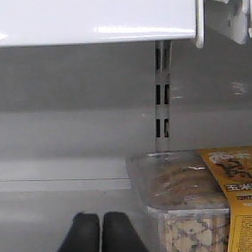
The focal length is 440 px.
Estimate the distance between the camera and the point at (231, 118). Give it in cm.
about 62.4 centimetres

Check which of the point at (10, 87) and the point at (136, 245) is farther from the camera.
the point at (10, 87)

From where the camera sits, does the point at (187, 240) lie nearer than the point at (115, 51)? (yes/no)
yes

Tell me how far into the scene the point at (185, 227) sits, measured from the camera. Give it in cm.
about 44.1 centimetres

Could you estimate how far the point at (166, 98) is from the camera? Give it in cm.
about 62.0 centimetres

